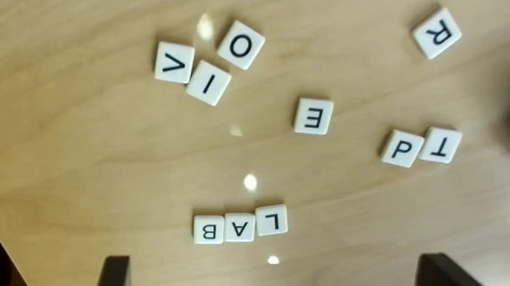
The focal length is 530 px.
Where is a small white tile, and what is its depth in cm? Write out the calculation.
Pixel: (438, 32)
Endpoints: (427, 19), (448, 48)
Apparent span = √((448 − 427)² + (48 − 19)²) = 36 px
Real span ≈ 1.9 cm
Distance from the camera = focal length × real span / apparent span = 530 × 1.9 / 36 = 28.0 cm
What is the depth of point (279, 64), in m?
0.277
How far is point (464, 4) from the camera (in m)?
0.264
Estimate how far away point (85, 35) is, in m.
0.266
